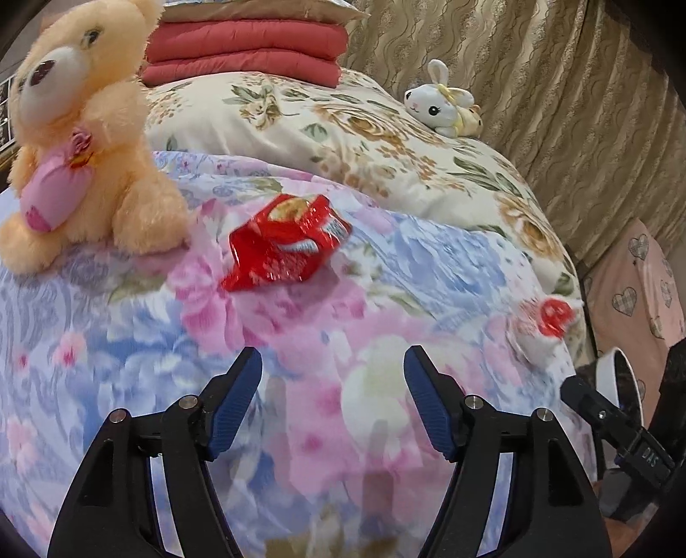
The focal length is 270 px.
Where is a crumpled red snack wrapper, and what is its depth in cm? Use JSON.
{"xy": [285, 242], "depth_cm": 14.0}
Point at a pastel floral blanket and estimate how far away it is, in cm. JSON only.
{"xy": [128, 343], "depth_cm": 12.0}
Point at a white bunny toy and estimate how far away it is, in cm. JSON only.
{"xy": [443, 101], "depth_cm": 50.5}
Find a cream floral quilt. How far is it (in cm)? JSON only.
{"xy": [364, 141], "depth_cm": 36.3}
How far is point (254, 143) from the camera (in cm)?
34.8
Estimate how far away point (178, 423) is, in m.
0.061
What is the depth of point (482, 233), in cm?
31.2
